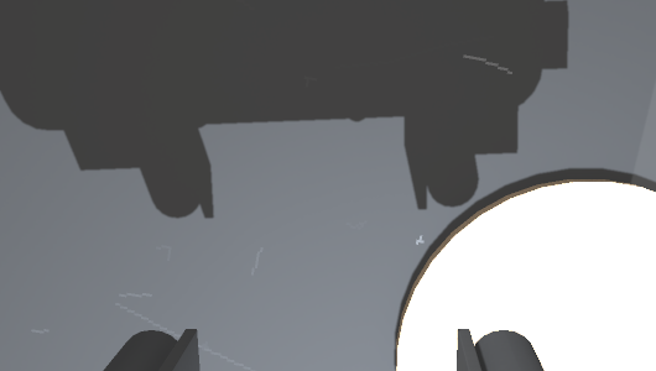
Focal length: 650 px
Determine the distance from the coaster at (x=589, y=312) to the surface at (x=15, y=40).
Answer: 14.8 cm
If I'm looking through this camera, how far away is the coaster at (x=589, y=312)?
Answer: 15.2 cm
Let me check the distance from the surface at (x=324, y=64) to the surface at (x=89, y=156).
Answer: 5.9 cm
